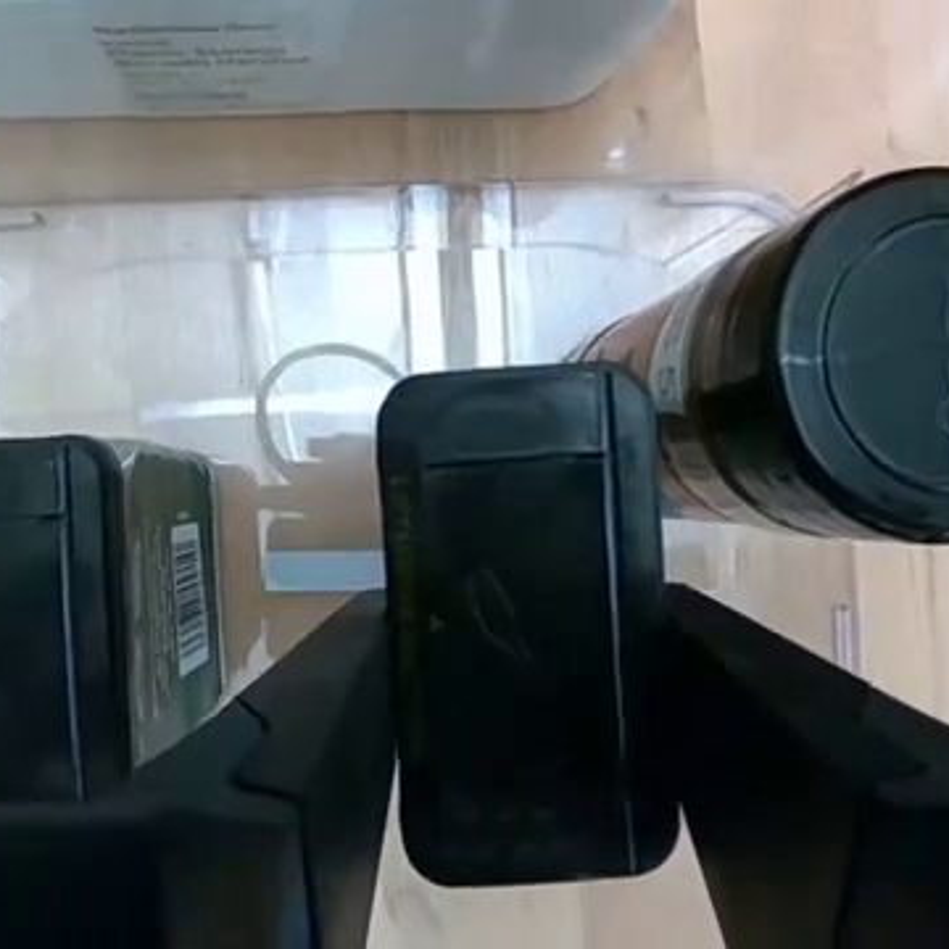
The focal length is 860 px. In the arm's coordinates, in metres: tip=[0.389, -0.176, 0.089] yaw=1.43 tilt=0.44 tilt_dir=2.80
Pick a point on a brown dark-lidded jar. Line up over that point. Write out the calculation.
Brown dark-lidded jar: at (905, 357)
Spot straight below the gripper: (517, 623)
Error right in the image ≈ 0.044 m
Error up in the image ≈ 0.032 m
Image right, in the arm's axes = (cos(yaw), sin(yaw)) = (cos(1.43), sin(1.43)) = (0.140, 0.990)
Image up, in the arm's axes = (-sin(yaw), cos(yaw)) = (-0.990, 0.140)
Move = error right × image right + error up × image up = 0.044 × (0.140, 0.990) + 0.032 × (-0.990, 0.140) = (-0.026, 0.048) m
Target = tip + move = (0.389, -0.176) + (-0.026, 0.048) = (0.363, -0.128) m
Distance to move = √((-0.026)² + 0.048²) = 0.055 m
Lined up already (within 0.02 m)? 0.055 ≥ 0.02, so no
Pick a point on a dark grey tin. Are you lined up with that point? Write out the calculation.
Dark grey tin: at (525, 528)
Spot straight below the gripper: (517, 623)
Error right in the image ≈ -0.002 m
Error up in the image ≈ 0.012 m
Image right, in the arm's axes = (cos(yaw), sin(yaw)) = (cos(1.43), sin(1.43)) = (0.140, 0.990)
Image up, in the arm's axes = (-sin(yaw), cos(yaw)) = (-0.990, 0.140)
Move = error right × image right + error up × image up = -0.002 × (0.140, 0.990) + 0.012 × (-0.990, 0.140) = (-0.012, 0.000) m
Target = tip + move = (0.389, -0.176) + (-0.012, 0.000) = (0.377, -0.176) m
Distance to move = √((-0.012)² + 0.000²) = 0.012 m
Lined up (within 0.02 m)? 0.012 < 0.02, so yes
